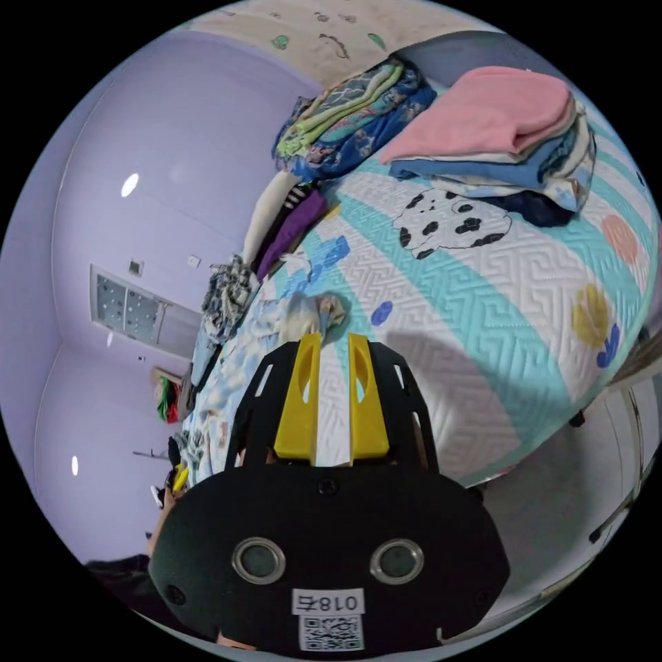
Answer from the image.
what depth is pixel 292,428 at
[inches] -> 2.6 in
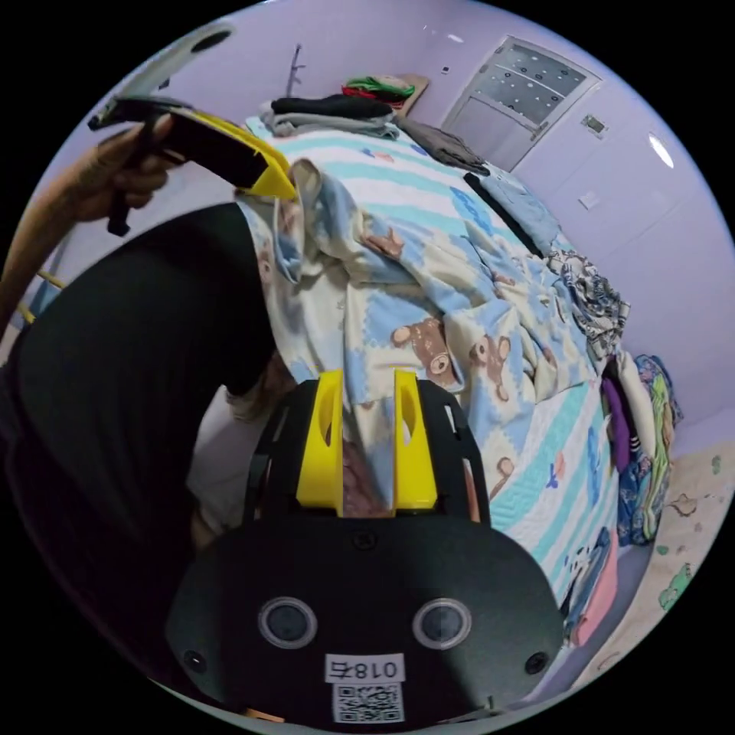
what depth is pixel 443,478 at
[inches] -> 2.5 in
